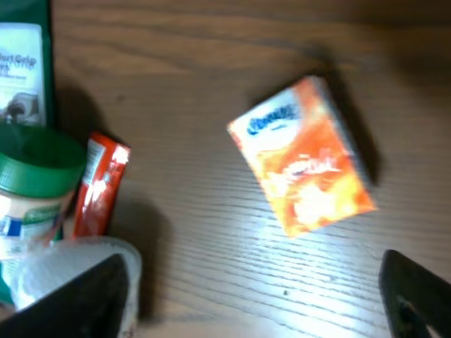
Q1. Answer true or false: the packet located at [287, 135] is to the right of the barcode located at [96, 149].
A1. true

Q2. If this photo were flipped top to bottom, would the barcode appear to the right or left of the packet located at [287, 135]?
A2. left

